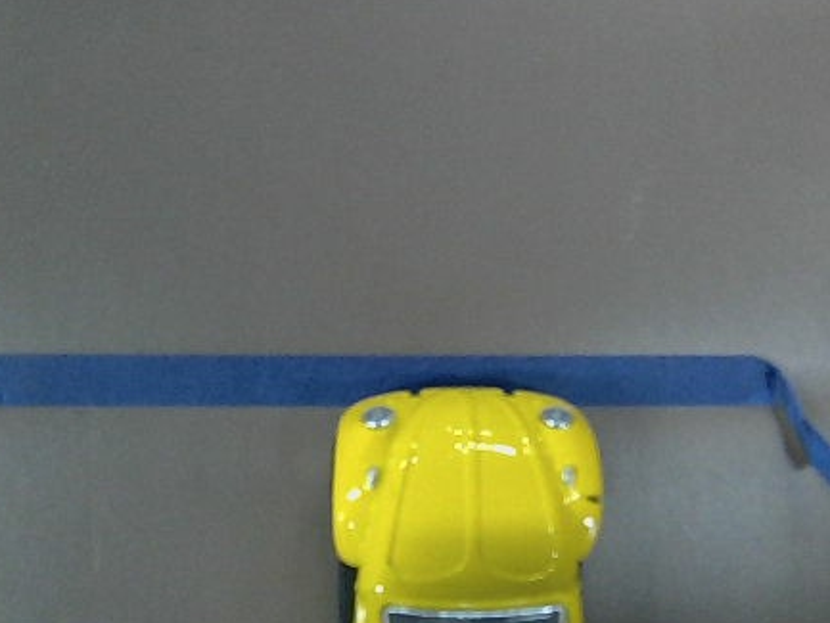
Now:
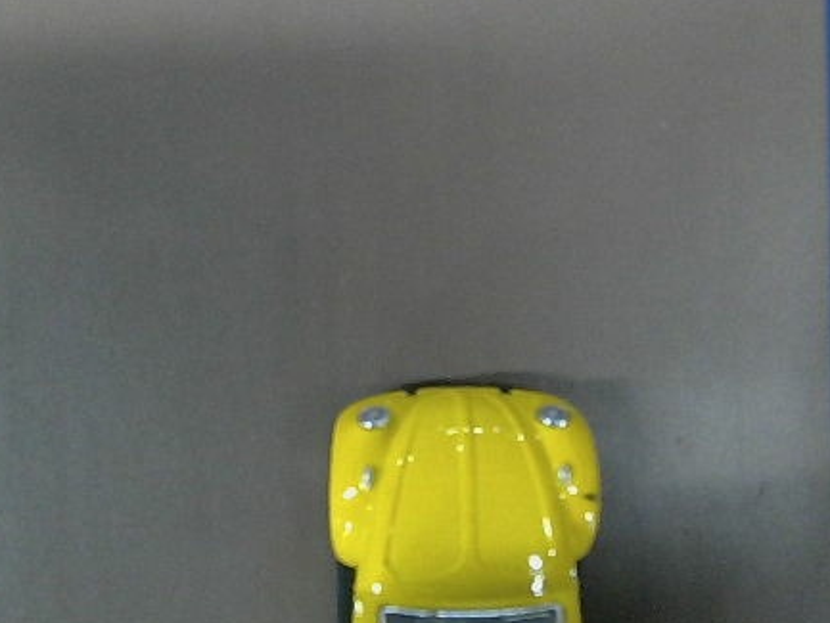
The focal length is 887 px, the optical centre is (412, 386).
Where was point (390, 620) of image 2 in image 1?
moved
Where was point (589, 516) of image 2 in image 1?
moved
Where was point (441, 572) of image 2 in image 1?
moved
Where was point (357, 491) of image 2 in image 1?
moved
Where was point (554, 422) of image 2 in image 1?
moved
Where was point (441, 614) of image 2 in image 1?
moved
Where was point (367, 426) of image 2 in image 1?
moved
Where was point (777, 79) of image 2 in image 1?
out of view
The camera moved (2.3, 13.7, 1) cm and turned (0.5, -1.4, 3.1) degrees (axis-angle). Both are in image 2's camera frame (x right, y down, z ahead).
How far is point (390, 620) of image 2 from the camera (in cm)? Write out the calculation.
Same point in image 1: it moved, so can't triangulate
Depth by eye: about 14.0 cm
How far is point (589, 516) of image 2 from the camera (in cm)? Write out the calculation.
Same point in image 1: it moved, so can't triangulate
Depth by eye: about 14.8 cm
